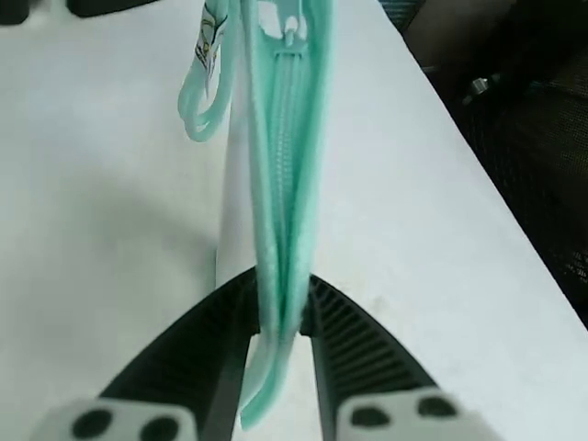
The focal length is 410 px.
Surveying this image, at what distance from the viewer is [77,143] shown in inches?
10.63

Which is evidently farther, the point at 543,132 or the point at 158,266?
the point at 543,132

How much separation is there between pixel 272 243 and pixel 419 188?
0.945 feet

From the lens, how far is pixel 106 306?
9.67 inches

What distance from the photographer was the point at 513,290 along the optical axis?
15.22 inches

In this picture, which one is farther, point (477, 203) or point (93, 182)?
point (477, 203)

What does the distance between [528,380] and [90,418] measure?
381 mm

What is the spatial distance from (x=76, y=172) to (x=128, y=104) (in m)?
0.062

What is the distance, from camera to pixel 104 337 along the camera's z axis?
0.239m

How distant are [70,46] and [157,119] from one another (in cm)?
7.6

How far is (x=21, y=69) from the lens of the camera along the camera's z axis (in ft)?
0.888

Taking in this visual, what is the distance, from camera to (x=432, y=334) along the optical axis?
334 mm

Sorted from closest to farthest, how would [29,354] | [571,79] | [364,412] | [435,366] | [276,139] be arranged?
1. [364,412]
2. [276,139]
3. [29,354]
4. [435,366]
5. [571,79]

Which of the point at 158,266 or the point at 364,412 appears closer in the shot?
the point at 364,412

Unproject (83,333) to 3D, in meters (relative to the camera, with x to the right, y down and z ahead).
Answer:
(-0.125, 0.064, 0.236)

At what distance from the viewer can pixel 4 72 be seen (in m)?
0.265

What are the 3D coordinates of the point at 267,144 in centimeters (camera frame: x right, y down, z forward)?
(-1.1, -2.3, 12.6)

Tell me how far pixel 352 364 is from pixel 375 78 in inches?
14.36

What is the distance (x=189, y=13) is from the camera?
0.342 metres

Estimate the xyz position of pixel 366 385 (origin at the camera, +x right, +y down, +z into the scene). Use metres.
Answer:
(0.013, 0.034, 0.086)

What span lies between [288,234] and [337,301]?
0.95 inches

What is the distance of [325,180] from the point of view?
0.343 m

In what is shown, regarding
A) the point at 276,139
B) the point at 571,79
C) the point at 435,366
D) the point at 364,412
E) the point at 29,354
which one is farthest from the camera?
the point at 571,79
